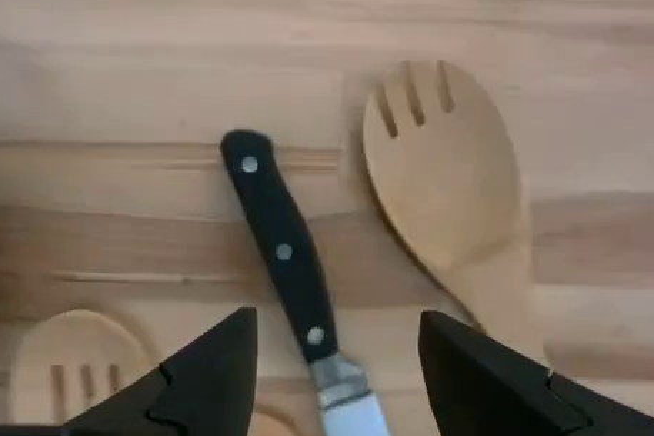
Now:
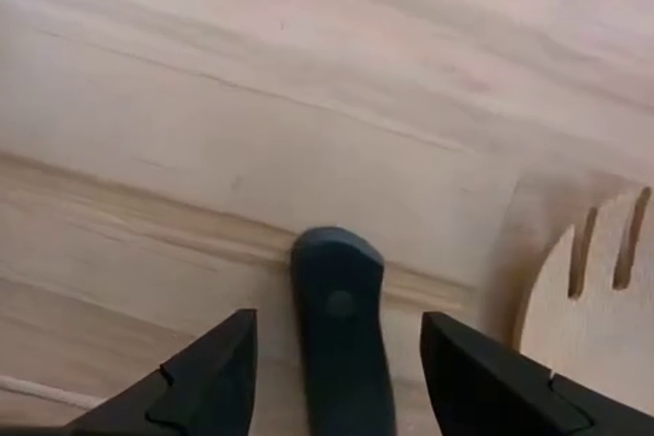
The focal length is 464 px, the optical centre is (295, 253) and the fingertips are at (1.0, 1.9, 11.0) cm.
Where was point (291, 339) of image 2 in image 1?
[237, 209]
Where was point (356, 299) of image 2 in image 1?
[259, 160]
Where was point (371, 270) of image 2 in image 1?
[265, 143]
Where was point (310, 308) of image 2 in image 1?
[237, 177]
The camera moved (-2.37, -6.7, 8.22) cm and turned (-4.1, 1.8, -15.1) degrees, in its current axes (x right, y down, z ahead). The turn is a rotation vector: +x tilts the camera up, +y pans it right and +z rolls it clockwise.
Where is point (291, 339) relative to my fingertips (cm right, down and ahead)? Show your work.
In image 1: (237, 209)
Lens distortion: small
With the camera's turn undone = (237, 209) rotated by (4.1, -1.8, 15.1) degrees = (240, 160)
Disparity in y = 160 - 339 = -179 px
Pixels from centre = 160 - 253 = -93 px
Depth = (focal length * move down - pixels from centre * move ahead) / disparity = (464 * (-6.7) - (-93) * 8.22) / (-179) = (-3108.8 - (-764.46)) / (-179) = -2344.34 / (-179) = 13.1 cm
Right of the camera = (x - centre x) * depth / focal length = (291 - 295) * 13.1 / 464 = -0.1 cm
Down from the camera = (y - centre y) * depth / focal length = (339 - 253) * 13.1 / 464 = 2.4 cm
Offset = (right, down, depth) - fingertips = (-0.1, 2.4, 13.1) - (1.0, 1.9, 11.0) = (-1.1, 0.5, 2.1) cm
Would the fingertips close on that exact spot? no
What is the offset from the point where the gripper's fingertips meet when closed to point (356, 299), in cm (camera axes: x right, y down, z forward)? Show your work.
In image 1: (259, 160)
Lens distortion: small
With the camera's turn undone = (259, 160) rotated by (4.1, -1.8, 15.1) degrees = (274, 117)
Disparity in y = 117 - 299 = -182 px
Pixels from centre = 117 - 253 = -136 px
Depth = (focal length * move down - pixels from centre * move ahead) / disparity = (464 * (-6.7) - (-136) * 8.22) / (-182) = (-3108.8 - (-1117.92)) / (-182) = -1990.88 / (-182) = 10.9 cm
Right of the camera = (x - centre x) * depth / focal length = (356 - 295) * 10.9 / 464 = 1.4 cm
Down from the camera = (y - centre y) * depth / focal length = (299 - 253) * 10.9 / 464 = 1.1 cm
Offset = (right, down, depth) - fingertips = (1.4, 1.1, 10.9) - (1.0, 1.9, 11.0) = (0.4, -0.8, -0.1) cm
Would the fingertips close on that exact spot? yes
